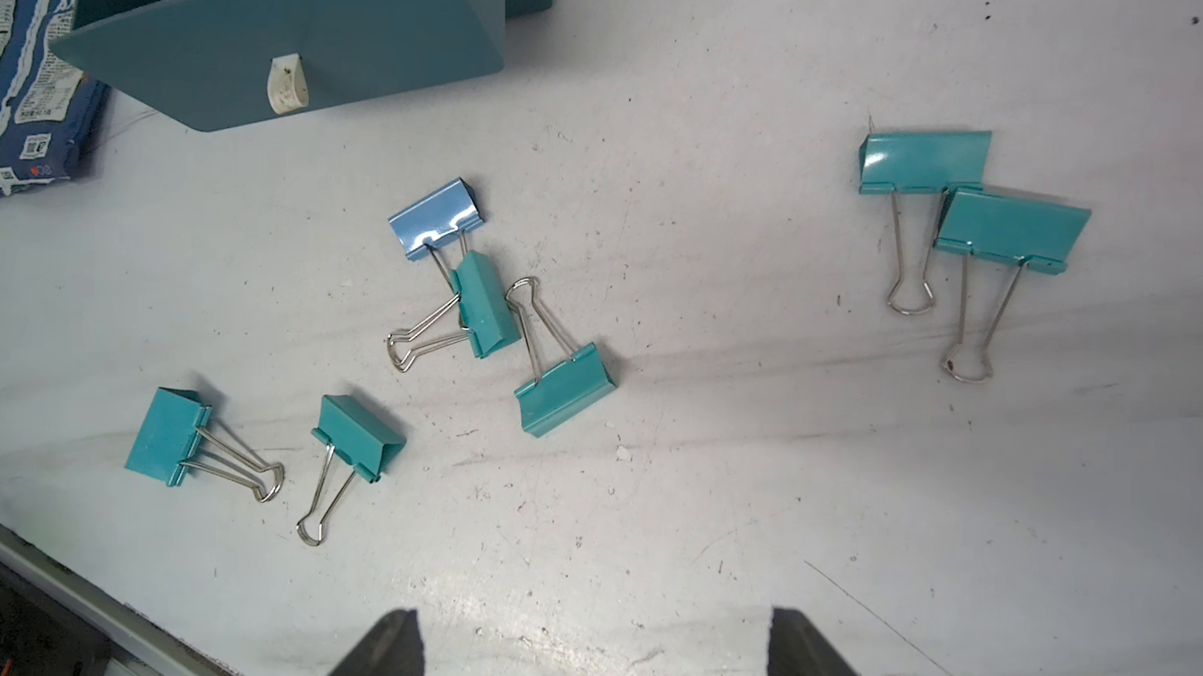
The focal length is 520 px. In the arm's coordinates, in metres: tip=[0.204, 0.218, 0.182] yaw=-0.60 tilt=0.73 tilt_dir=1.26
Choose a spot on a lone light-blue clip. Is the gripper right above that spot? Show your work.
Lone light-blue clip: pixel (438, 216)
Spot straight below the gripper: (680, 537)
Offset right in the image ~ -0.136 m
Offset up in the image ~ 0.164 m
Image right, in the arm's axes = (cos(yaw), sin(yaw)) = (cos(-0.60), sin(-0.60)) = (0.825, -0.565)
Image up, in the arm's axes = (-sin(yaw), cos(yaw)) = (0.565, 0.825)
Move = offset right * image right + offset up * image up = -0.136 * (0.825, -0.565) + 0.164 * (0.565, 0.825) = (-0.020, 0.212) m
New position = tip + move = (0.204, 0.218) + (-0.020, 0.212) = (0.184, 0.430) m
Length of the move = sqrt((-0.020)**2 + 0.212**2) = 0.213 m
Lined up (within 0.02 m)? 0.213 >= 0.02, so no
